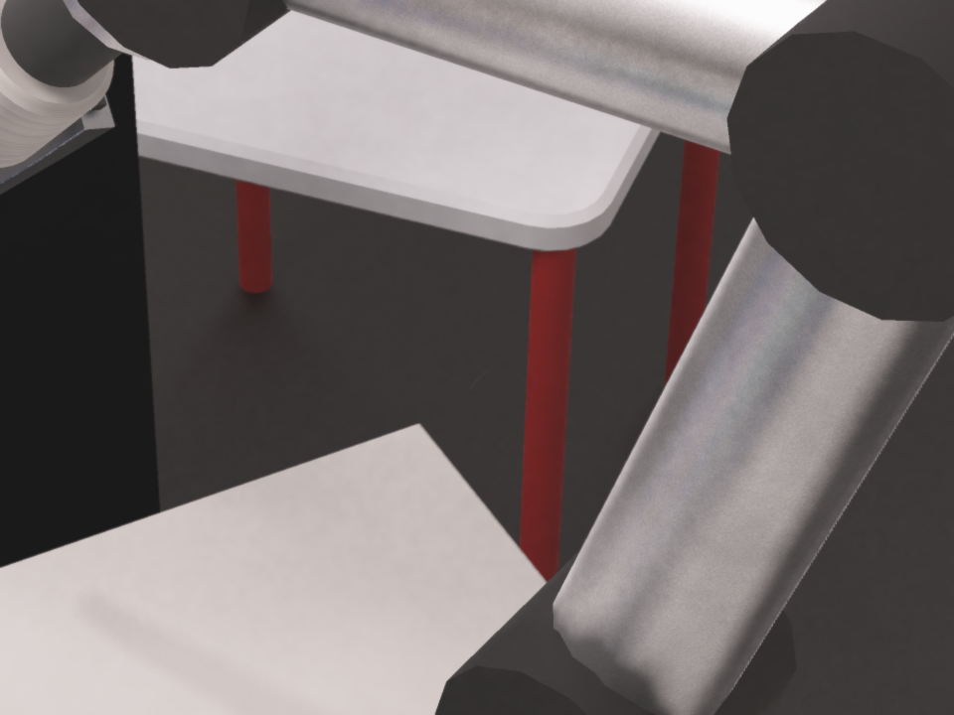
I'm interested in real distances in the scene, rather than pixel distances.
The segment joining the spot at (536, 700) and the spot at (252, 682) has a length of twenty-six centimetres.
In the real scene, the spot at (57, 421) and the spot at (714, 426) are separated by ninety centimetres, point to point.
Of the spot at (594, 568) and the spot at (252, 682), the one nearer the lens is the spot at (594, 568).
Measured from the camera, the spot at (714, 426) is ninety-five centimetres away.
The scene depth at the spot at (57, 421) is one hundred eighty centimetres.
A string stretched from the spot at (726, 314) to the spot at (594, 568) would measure fourteen centimetres.
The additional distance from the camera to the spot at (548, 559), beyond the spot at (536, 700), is one hundred six centimetres.
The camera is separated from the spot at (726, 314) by ninety-three centimetres.
